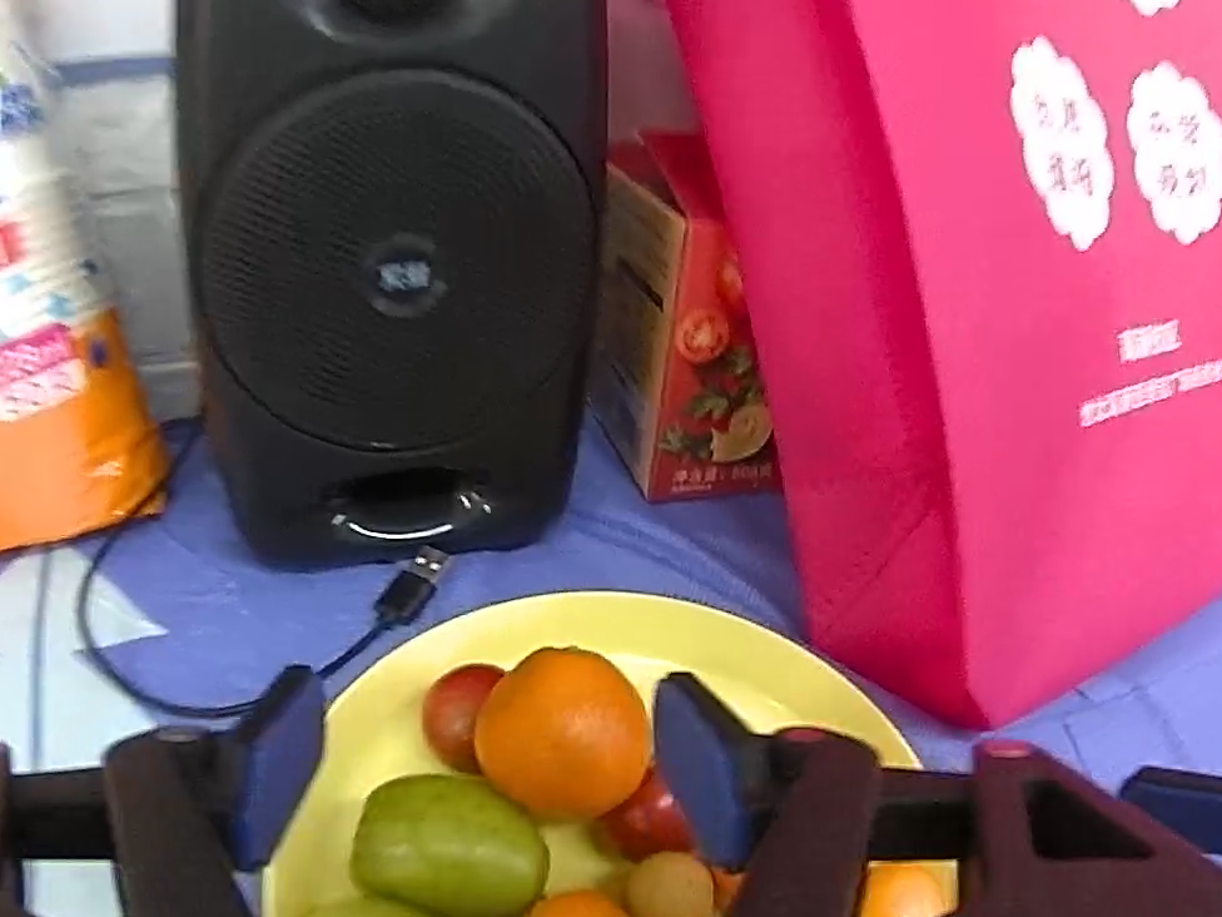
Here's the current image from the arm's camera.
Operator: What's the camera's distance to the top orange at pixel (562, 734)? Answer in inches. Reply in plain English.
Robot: The estimated depth of the top orange at pixel (562, 734) from the camera is 8.3 inches.
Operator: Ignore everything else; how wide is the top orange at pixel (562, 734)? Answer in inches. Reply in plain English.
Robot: The breadth of the top orange at pixel (562, 734) is about 1.7 inches.
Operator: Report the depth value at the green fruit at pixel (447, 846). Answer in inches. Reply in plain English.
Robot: The estimated depth of the green fruit at pixel (447, 846) from the camera is 8.0 inches.
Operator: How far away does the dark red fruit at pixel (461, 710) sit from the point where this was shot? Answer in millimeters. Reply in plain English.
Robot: In this image, the depth of the dark red fruit at pixel (461, 710) is roughly 243 millimeters.
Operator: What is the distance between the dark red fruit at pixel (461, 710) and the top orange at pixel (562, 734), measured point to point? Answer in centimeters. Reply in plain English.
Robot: The dark red fruit at pixel (461, 710) and the top orange at pixel (562, 734) sit about 4.0 centimeters from each other.
